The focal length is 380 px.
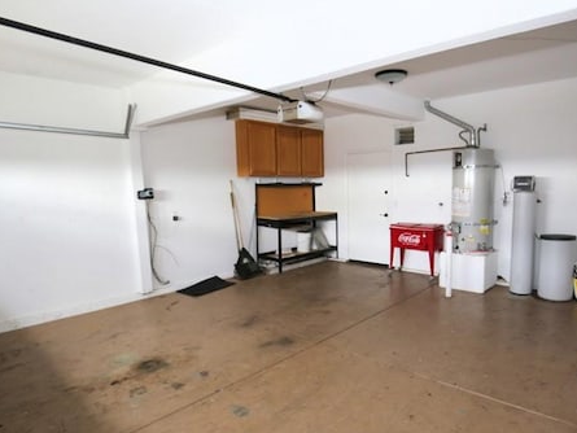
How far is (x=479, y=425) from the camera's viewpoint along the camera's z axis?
211cm

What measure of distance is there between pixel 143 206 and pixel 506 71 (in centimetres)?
460

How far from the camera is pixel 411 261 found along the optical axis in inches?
236

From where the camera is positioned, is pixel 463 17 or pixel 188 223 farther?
pixel 188 223

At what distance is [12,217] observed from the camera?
168 inches

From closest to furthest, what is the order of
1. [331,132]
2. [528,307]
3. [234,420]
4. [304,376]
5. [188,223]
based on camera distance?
[234,420] → [304,376] → [528,307] → [188,223] → [331,132]

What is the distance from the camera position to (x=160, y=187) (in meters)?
5.37

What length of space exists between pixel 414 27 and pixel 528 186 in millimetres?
3192

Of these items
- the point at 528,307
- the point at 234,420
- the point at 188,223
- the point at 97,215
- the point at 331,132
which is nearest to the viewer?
the point at 234,420

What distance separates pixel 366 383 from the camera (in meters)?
2.68

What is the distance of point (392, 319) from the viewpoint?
389cm

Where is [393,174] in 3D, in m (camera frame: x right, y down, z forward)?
(1.75, -0.69, 6.12)

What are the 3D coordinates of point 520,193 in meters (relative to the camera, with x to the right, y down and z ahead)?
(2.87, -0.28, 4.40)

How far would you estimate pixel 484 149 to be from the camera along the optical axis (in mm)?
4733

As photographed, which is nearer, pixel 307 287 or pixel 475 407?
pixel 475 407

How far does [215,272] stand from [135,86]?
111 inches

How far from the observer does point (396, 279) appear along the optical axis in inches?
217

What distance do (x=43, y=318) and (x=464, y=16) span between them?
16.1 feet

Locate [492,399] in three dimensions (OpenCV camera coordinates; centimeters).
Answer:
(137, 123, 235)

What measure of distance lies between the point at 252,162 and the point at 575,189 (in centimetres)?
447

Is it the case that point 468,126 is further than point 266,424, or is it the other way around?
point 468,126

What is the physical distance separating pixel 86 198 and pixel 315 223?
12.8 feet

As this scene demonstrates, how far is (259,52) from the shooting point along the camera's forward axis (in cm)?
311
